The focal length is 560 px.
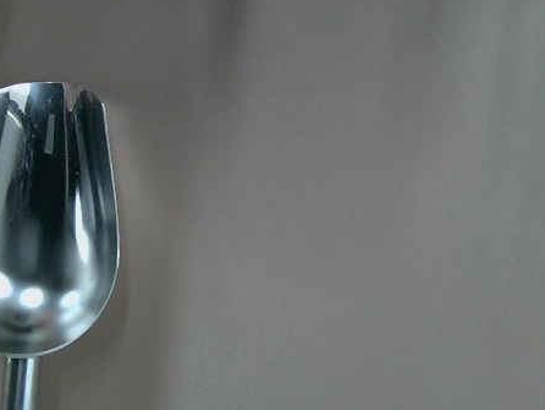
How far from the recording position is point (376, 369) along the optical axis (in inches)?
13.01

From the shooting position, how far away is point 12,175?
287 mm

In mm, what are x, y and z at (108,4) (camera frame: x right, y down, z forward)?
(-91, -112, 304)

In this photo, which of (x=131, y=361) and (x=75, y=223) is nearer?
(x=75, y=223)

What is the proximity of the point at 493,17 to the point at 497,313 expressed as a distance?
16.3 cm

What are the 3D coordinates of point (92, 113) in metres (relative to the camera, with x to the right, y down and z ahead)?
(-0.098, -0.050, 0.300)

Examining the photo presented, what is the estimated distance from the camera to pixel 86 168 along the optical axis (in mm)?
298

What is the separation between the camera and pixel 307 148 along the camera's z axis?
31.6 centimetres

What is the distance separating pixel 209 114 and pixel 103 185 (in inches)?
2.77

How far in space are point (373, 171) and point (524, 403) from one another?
15.7cm

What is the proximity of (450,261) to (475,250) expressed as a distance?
1.5 cm

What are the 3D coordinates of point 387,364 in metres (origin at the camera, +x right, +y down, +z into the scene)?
(0.065, 0.090, 0.330)

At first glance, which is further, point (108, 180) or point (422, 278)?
point (422, 278)

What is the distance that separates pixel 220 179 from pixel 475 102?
5.78 inches

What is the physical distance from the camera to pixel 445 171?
0.321m

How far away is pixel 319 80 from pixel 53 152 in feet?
0.492

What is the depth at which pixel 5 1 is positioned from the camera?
0.301 meters

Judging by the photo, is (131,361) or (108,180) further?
(131,361)

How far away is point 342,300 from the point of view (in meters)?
0.326

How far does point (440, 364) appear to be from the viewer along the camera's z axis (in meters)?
0.332

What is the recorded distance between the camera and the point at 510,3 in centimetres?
31.3
